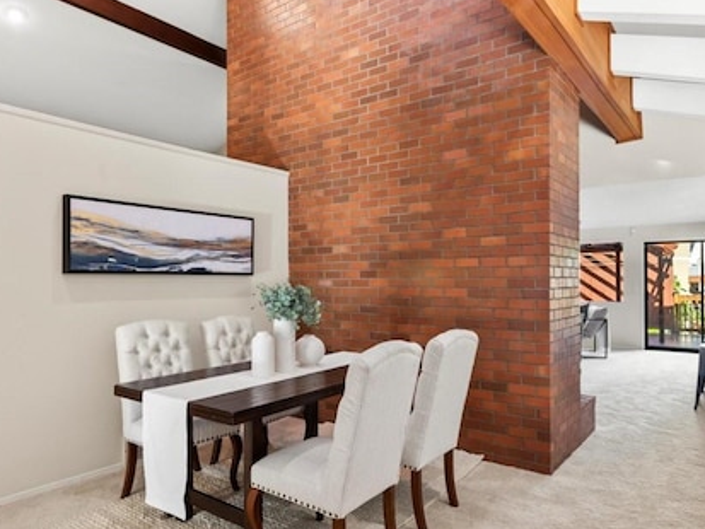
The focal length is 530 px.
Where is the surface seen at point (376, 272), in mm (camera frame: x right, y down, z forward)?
(189, 62, 4086)

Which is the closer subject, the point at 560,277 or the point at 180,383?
the point at 180,383

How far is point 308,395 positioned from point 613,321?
8.39 meters

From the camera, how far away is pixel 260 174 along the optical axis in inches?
174

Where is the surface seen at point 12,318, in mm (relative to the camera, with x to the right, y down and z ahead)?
(-1841, 295, 2935)

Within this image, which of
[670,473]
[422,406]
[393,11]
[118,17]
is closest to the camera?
[422,406]

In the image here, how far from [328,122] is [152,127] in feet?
12.7

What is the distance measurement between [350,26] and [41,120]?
2.40 meters

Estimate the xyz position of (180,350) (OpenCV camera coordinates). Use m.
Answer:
(-1.08, 0.55, 3.36)

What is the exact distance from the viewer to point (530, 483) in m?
3.08

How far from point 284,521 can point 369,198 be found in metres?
2.40

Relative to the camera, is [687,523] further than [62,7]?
No

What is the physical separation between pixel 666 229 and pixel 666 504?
24.6 feet

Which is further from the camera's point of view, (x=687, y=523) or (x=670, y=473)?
(x=670, y=473)

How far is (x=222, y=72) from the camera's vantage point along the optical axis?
21.9 ft

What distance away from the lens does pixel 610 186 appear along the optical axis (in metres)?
6.26

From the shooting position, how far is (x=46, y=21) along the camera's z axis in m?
5.34

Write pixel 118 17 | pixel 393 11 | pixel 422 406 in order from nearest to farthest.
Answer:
pixel 422 406, pixel 393 11, pixel 118 17

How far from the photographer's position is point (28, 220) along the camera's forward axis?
9.89 feet

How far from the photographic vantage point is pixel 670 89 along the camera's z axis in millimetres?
4121

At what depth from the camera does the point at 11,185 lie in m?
2.95

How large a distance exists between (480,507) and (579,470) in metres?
0.93

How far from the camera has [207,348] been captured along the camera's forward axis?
3538 mm
